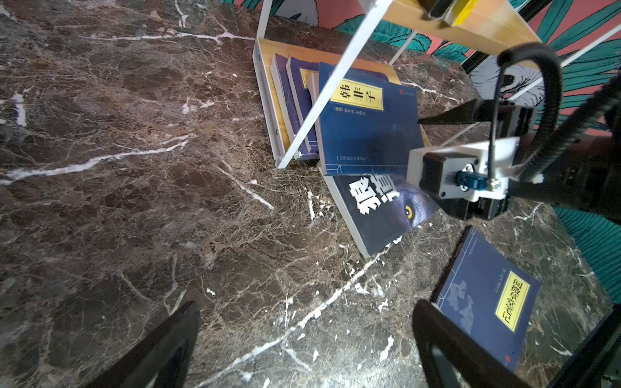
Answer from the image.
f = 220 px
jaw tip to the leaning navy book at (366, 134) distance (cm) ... 25.0
